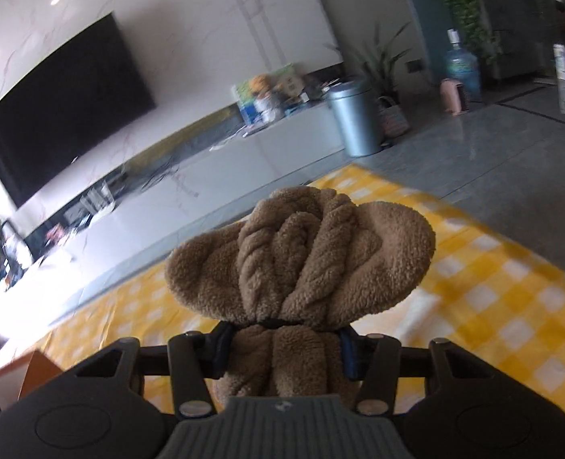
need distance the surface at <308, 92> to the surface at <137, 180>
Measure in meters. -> It comes to 1.19 m.
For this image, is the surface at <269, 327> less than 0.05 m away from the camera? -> no
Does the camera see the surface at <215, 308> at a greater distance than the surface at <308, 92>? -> no
